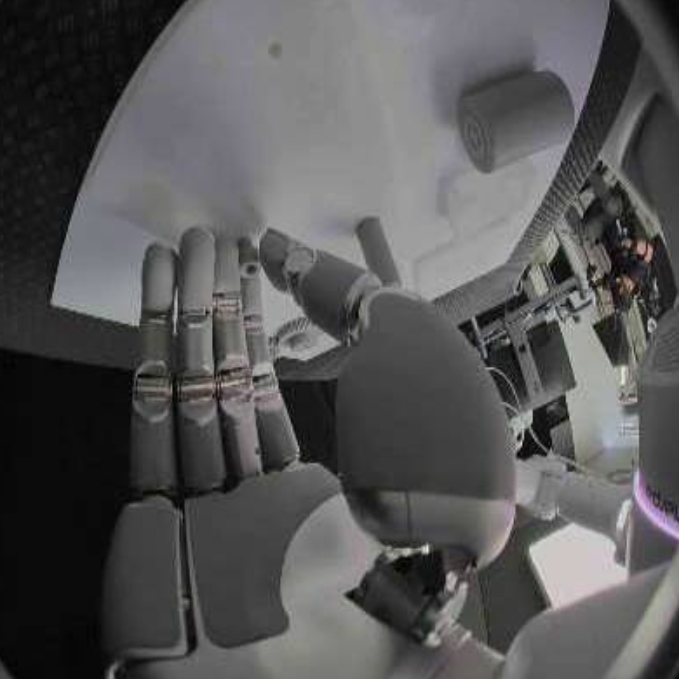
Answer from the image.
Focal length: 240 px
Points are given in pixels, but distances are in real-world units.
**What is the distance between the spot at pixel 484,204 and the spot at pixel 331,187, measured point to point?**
14 centimeters.

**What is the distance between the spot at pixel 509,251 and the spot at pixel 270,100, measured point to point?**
36 centimeters.

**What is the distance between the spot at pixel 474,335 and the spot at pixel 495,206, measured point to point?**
111 centimeters.

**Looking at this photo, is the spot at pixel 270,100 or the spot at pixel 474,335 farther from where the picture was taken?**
The spot at pixel 474,335.

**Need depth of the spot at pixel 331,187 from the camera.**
11 centimeters.

